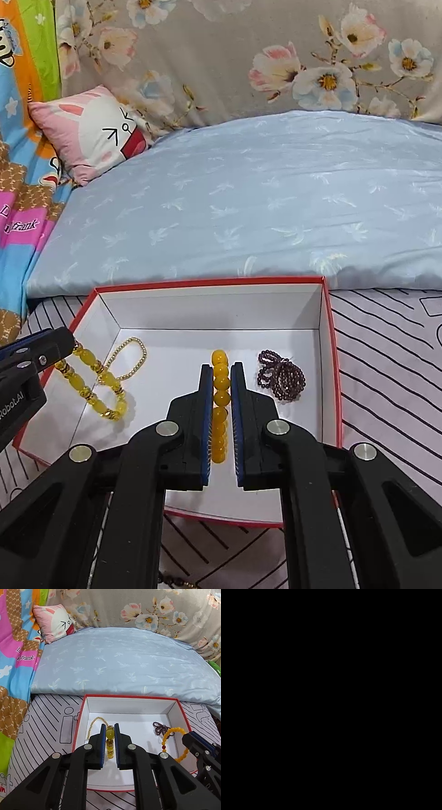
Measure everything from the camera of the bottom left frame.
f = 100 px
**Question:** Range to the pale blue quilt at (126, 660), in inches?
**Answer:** 15.6 in, roughly.

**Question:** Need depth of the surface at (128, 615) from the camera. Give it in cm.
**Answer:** Depth: 68.9 cm.

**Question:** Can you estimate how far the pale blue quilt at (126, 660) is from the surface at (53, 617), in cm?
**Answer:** Roughly 62.8 cm.

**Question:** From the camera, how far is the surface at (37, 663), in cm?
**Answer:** Roughly 35.4 cm.

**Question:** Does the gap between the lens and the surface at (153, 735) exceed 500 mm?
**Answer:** No.

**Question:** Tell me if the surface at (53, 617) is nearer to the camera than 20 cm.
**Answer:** No.

